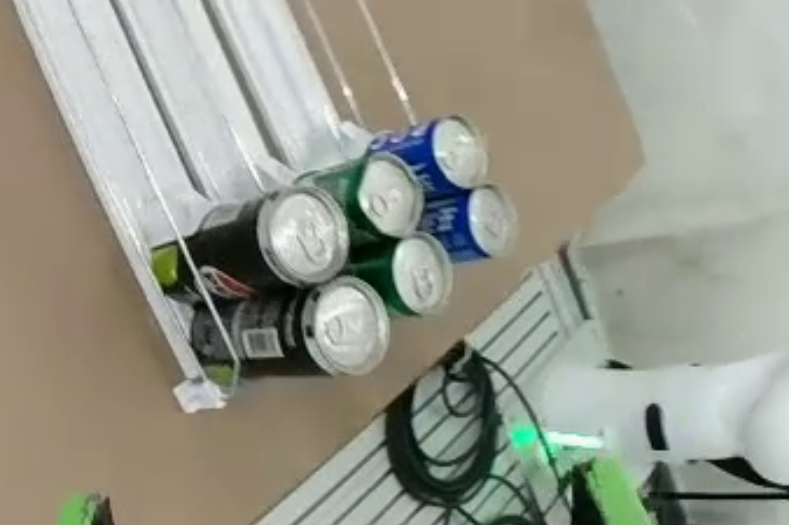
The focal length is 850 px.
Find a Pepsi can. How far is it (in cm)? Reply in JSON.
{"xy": [472, 225], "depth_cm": 56.2}
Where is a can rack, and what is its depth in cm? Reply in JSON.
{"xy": [166, 33], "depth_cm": 57.6}
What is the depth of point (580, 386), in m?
1.016
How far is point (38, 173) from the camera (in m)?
0.504
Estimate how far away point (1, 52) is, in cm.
49.6
